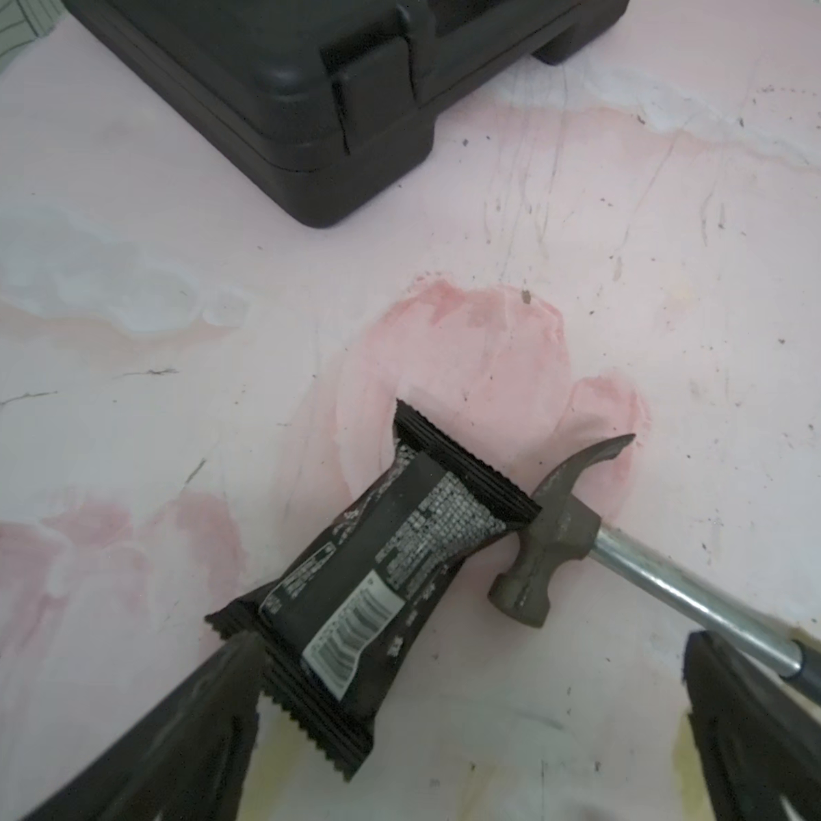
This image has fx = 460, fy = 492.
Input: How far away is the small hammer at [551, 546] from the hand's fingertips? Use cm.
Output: 4.6
